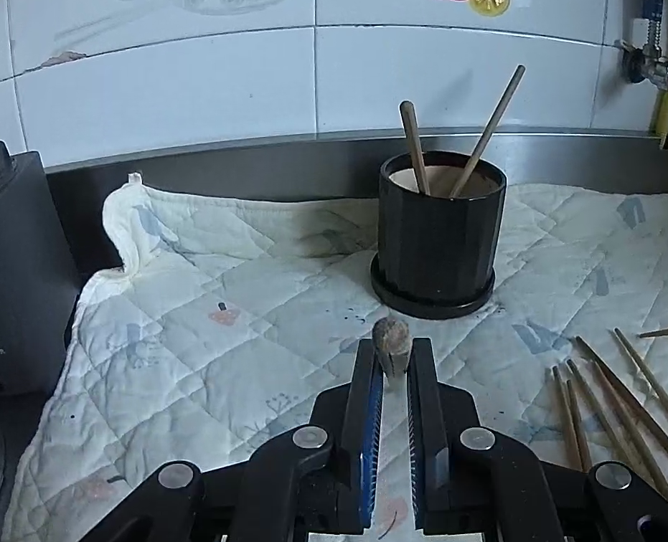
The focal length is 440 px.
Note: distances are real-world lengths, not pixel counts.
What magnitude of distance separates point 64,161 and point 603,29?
631mm

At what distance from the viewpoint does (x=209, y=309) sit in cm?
38.2

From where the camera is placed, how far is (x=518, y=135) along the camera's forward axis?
16.80 inches

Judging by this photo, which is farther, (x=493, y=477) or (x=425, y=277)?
(x=425, y=277)

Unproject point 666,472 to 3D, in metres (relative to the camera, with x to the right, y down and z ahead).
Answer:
(0.211, 0.141, 0.207)

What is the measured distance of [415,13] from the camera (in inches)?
14.61

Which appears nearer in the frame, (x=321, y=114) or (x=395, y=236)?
(x=395, y=236)

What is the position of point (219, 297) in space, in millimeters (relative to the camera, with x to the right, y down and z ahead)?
(-106, 25, 396)

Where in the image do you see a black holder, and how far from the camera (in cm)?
(437, 239), 33.1 cm

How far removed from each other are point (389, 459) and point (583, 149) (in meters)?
0.409

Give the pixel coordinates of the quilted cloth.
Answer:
[219,310]

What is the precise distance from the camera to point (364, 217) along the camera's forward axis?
0.450 m

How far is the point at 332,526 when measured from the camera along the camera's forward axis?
74 millimetres

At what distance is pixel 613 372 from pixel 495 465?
292 millimetres

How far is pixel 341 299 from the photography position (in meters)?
0.389

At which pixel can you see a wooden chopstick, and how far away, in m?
[390, 338], 0.119 m

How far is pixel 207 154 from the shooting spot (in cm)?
40.3

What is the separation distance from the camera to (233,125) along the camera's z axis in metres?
0.417

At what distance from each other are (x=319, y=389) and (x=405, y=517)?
113mm

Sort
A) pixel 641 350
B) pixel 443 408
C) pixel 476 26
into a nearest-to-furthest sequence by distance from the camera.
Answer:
pixel 443 408 < pixel 641 350 < pixel 476 26
